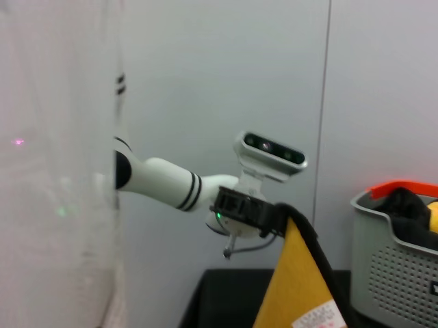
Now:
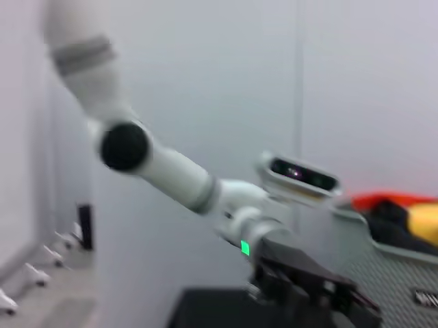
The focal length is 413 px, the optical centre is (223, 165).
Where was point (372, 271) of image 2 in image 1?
[393, 264]
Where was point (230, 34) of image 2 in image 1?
[255, 26]
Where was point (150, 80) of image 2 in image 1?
[174, 74]
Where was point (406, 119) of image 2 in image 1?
[424, 110]
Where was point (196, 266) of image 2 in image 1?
[219, 250]
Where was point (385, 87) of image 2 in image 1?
[406, 79]
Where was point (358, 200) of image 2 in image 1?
[375, 191]
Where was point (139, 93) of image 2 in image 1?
[163, 87]
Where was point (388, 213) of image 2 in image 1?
[403, 201]
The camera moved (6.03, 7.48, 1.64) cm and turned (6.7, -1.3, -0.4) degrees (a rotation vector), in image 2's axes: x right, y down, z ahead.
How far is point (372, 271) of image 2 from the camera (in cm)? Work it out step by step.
Same point in image 1: (393, 264)
Lens distortion: small
Corrected for the turn = (393, 264) rotated by (-6.7, 1.3, 0.4) degrees = (410, 319)
Disparity in y = 319 − 271 = 48 px
Pixels from centre = 319 − 165 = 154 px
Depth = (focal length × move down − pixels from centre × move ahead) / disparity = (413 × 7.48 − 154 × 1.64) / 48 = (3089.24 − 252.56) / 48 = 2836.68 / 48 = 59.1 cm
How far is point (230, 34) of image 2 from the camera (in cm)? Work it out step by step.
Same point in image 1: (255, 26)
Lens distortion: small
Corrected for the turn = (255, 26) rotated by (-6.7, 1.3, 0.4) degrees = (264, 78)
Disparity in y = 78 − 34 = 44 px
Pixels from centre = 78 − 165 = -87 px
Depth = (focal length × move down − pixels from centre × move ahead) / disparity = (413 × 7.48 − (-87) × 1.64) / 44 = (3089.24 − (-142.68)) / 44 = 3231.92 / 44 = 73.5 cm
